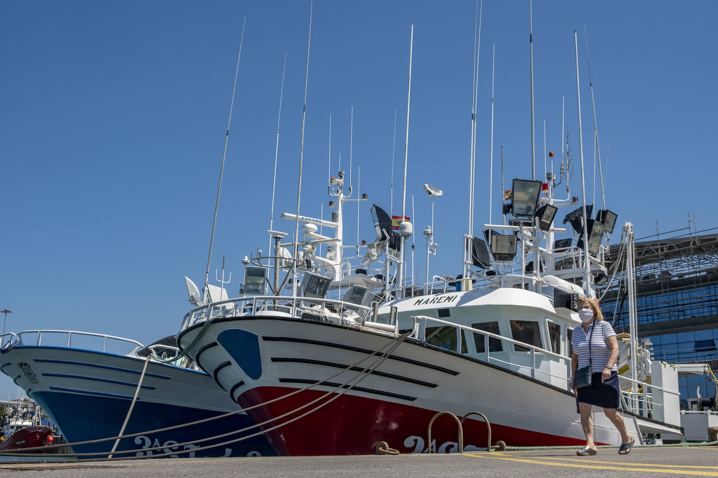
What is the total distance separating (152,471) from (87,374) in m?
10.1

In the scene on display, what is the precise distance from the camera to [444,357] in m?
10.2

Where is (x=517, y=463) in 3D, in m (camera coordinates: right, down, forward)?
(1.13, 1.60, 4.83)

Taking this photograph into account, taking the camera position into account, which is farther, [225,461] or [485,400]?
[485,400]

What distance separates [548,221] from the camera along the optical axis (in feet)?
54.5

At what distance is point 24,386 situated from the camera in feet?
47.6

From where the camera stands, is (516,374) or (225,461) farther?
(516,374)

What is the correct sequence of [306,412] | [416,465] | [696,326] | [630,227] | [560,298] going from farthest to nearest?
[696,326] → [630,227] → [560,298] → [306,412] → [416,465]

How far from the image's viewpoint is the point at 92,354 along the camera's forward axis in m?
13.4

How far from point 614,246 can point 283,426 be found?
37.6m

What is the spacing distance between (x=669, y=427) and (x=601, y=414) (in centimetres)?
310

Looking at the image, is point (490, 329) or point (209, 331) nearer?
point (209, 331)

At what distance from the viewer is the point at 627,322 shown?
1741 inches

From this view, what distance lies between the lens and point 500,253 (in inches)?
621

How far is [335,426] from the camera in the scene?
986 cm

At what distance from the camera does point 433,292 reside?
1605 cm

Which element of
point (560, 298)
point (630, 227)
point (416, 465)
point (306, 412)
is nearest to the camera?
point (416, 465)

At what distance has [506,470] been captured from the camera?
13.5 feet

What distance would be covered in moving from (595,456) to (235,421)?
30.7 ft

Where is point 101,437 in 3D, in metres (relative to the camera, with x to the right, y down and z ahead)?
(-5.32, 4.11, 14.12)

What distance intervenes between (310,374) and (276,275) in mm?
5086

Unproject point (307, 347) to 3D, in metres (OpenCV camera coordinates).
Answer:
(-0.75, 1.57, 9.80)

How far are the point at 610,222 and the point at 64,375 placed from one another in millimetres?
13545
